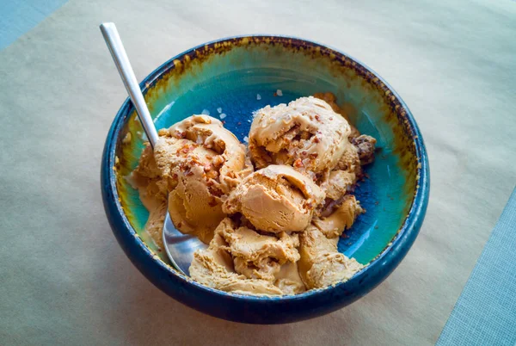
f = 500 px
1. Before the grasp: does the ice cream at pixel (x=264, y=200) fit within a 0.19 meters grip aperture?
Yes
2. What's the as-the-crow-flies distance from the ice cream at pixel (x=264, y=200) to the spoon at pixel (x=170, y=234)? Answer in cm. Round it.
~5 centimeters
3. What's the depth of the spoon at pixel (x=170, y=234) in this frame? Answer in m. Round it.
Its depth is about 0.24 meters.
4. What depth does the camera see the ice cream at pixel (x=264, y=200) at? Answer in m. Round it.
I'd estimate 0.22 meters.
